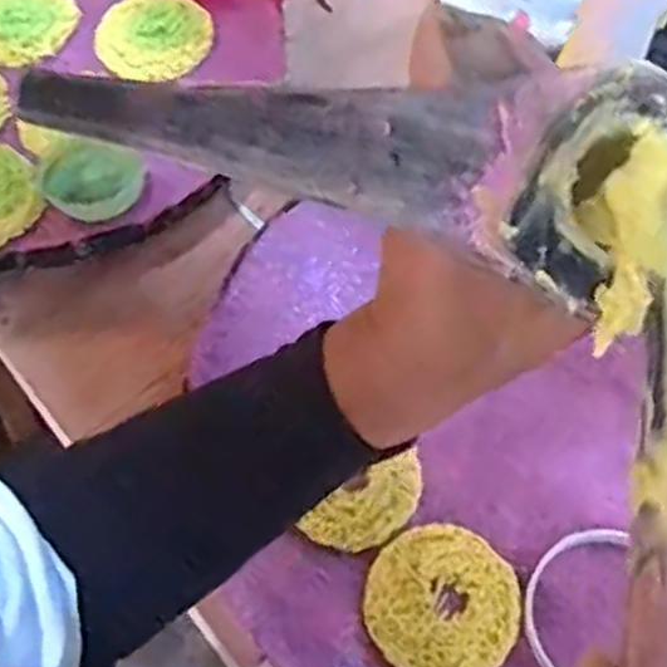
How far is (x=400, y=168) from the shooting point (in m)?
0.22

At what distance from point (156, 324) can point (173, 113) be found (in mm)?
362

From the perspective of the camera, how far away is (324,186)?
0.22 metres

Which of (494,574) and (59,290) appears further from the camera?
(59,290)

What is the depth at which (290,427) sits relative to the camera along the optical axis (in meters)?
0.36

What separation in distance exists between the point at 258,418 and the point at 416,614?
0.17 meters

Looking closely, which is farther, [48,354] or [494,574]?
[48,354]

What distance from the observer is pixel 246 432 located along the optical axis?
14.46 inches

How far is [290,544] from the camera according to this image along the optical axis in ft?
1.61

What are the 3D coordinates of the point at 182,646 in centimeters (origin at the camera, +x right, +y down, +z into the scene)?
(-20.8, 42.8, 128.6)

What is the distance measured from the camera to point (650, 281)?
0.24m

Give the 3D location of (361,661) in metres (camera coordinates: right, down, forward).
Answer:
(0.014, 0.162, 0.464)

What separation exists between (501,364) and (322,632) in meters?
0.24

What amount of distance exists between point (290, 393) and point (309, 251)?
0.721 ft

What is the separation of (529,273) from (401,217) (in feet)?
0.13

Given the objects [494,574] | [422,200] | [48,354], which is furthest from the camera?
[48,354]

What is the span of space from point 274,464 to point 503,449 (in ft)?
0.69

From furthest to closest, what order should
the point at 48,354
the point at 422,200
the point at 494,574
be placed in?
the point at 48,354
the point at 494,574
the point at 422,200

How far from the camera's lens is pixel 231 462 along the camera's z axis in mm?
369

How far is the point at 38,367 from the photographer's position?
1.764 ft

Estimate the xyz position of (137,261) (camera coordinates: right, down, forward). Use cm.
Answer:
(-12.4, -4.6, 57.3)

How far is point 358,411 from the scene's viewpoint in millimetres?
321
